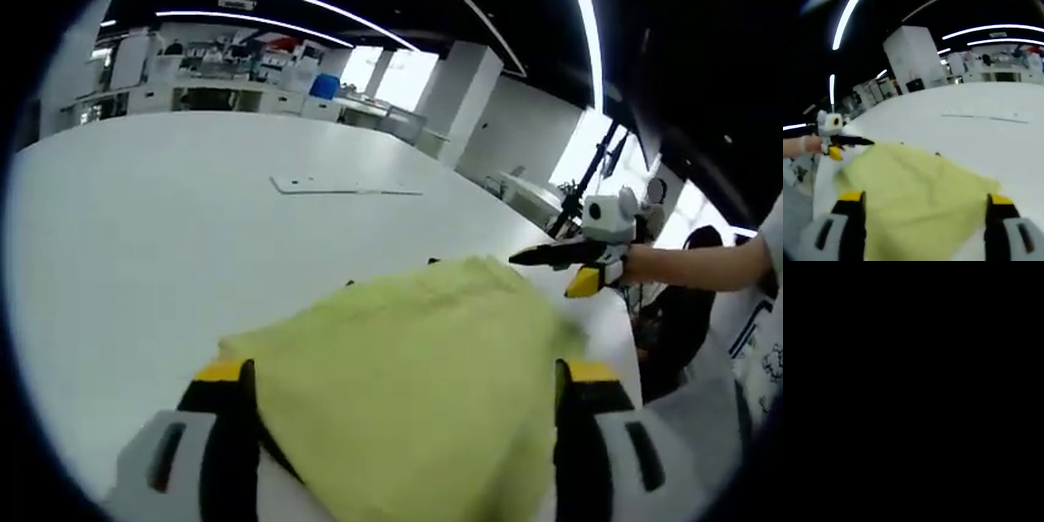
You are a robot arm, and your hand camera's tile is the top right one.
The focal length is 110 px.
Can you tell if point (993, 78) is closer to the camera than the garment @ (918, 191)? Write 1 for yes and 0 for no.

0

Can you tell if the thin flat strip @ (1008, 120) is closer to the camera than point (971, 181)? Write 1 for yes and 0 for no.

0

Can you tell if point (949, 118) is closer to the camera than point (900, 44)? Write 1 for yes and 0 for no.

1

Can you tell if point (1001, 76) is closer to the camera than point (967, 118)? Write 1 for yes and 0 for no.

0

